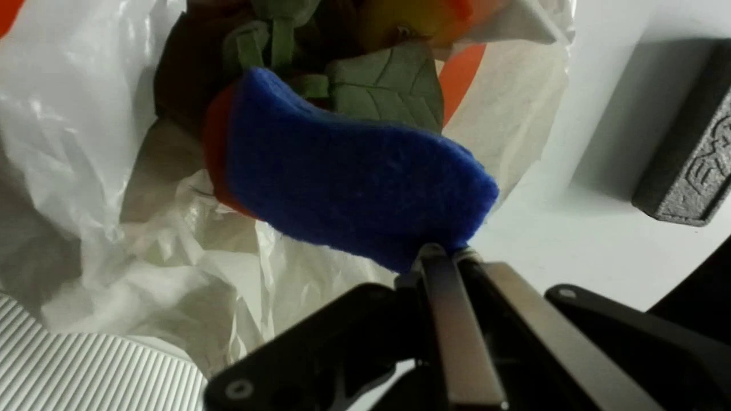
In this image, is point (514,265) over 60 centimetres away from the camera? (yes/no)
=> No
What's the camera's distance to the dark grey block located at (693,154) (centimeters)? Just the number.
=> 29.1
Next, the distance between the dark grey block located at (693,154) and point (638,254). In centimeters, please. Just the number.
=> 11.3
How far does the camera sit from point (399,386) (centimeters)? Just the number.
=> 8.7
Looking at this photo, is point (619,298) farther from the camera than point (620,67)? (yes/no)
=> Yes
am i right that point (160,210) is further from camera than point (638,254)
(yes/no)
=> No
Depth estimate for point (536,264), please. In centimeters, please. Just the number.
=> 36.7
